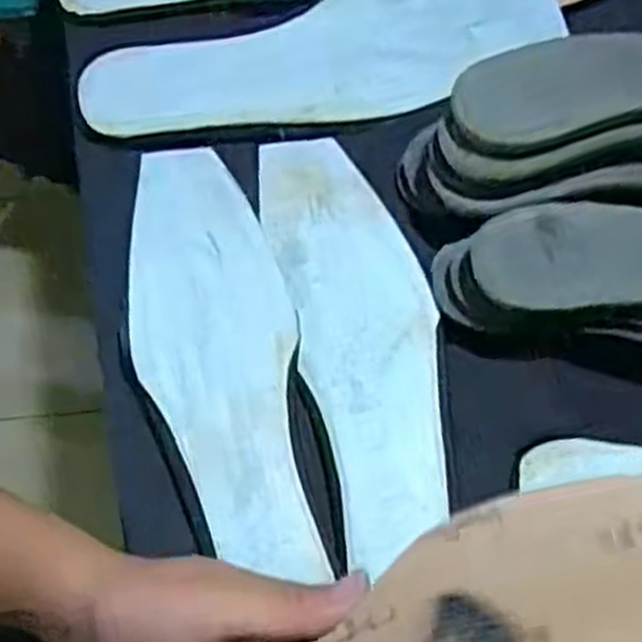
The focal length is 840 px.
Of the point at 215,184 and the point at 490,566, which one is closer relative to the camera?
the point at 490,566

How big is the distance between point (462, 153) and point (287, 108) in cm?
11.8

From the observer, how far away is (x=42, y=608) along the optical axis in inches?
11.22

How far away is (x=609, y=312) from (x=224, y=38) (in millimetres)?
269

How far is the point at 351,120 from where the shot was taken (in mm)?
494

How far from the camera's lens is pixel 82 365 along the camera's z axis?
142.1cm

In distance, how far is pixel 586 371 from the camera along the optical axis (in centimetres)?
44.9

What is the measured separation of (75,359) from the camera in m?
1.426

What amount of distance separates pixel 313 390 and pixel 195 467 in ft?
0.239

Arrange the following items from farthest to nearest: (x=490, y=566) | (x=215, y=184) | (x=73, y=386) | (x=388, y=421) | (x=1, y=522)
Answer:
1. (x=73, y=386)
2. (x=215, y=184)
3. (x=388, y=421)
4. (x=1, y=522)
5. (x=490, y=566)

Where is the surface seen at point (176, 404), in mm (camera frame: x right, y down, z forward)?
(-72, 42, 410)

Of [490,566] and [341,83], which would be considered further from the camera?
[341,83]

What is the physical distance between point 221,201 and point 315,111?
0.077 meters

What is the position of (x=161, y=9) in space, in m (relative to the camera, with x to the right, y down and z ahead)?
(-0.097, -0.182, 0.515)

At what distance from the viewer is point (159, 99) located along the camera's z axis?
484 mm

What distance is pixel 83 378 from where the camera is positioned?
141.9 cm

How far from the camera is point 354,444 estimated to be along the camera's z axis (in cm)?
41.9

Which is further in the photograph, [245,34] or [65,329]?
[65,329]

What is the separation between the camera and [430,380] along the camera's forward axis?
0.433 meters

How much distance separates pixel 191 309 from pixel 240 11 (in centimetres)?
19.8

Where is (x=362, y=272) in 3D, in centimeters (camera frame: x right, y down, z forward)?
(2.0, -2.4, 45.3)

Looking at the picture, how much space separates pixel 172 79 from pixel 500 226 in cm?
20.5

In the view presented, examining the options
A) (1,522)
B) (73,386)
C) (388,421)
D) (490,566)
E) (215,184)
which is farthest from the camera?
(73,386)
